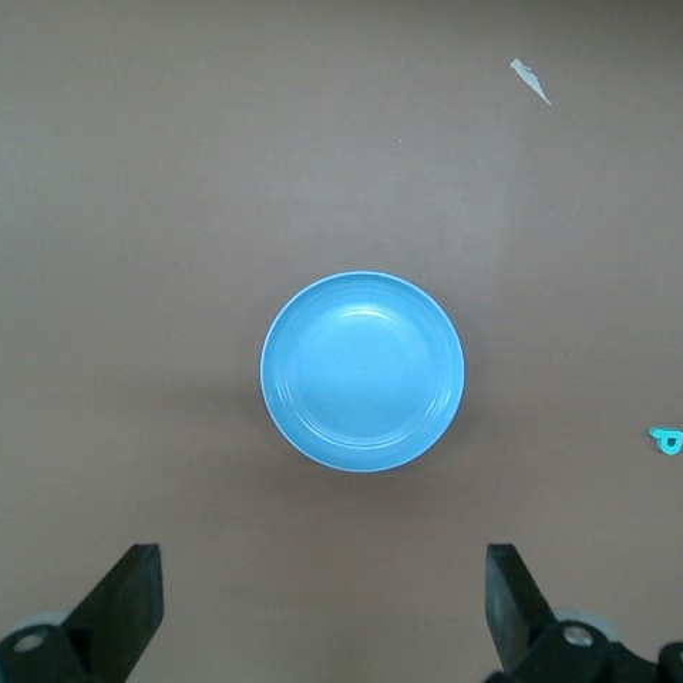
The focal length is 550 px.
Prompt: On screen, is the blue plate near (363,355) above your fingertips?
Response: Yes.

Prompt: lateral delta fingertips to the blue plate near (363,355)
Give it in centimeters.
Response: 1.3 cm to the right.

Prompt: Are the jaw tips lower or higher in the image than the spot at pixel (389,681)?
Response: Higher.

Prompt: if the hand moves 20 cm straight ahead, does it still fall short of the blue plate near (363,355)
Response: Yes.

